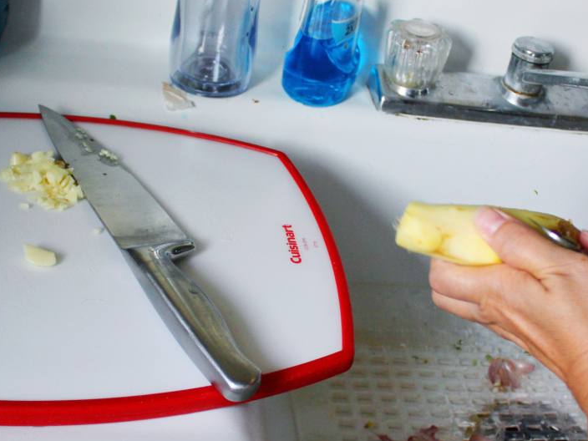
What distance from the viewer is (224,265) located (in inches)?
23.8

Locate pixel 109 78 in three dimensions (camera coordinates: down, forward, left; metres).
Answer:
(-0.12, 0.77, 0.16)

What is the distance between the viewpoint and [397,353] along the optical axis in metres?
0.80

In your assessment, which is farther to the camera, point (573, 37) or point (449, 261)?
point (573, 37)

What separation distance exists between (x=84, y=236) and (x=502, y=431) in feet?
1.23

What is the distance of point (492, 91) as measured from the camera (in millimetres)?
817

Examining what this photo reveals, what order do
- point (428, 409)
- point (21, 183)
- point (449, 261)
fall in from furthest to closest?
1. point (428, 409)
2. point (21, 183)
3. point (449, 261)

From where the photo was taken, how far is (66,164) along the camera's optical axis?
65 centimetres

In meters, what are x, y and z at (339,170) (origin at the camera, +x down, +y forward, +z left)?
(-0.04, 0.80, -0.04)

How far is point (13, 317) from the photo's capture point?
537mm

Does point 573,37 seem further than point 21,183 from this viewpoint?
Yes

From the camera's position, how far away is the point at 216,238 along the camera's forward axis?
24.6 inches

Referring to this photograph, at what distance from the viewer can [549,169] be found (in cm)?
82

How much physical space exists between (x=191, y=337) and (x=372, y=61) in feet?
1.37

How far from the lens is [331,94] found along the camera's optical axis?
0.78m

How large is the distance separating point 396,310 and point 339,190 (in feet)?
0.42

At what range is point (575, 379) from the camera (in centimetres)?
42

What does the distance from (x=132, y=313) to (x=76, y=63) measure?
316 mm

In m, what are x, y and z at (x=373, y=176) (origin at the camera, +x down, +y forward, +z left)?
(-0.04, 0.80, -0.07)

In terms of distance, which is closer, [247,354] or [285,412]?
[247,354]

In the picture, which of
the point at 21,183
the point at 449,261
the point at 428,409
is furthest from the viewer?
the point at 428,409

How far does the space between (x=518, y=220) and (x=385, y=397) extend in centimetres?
32

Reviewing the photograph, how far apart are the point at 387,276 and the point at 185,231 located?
0.94 feet
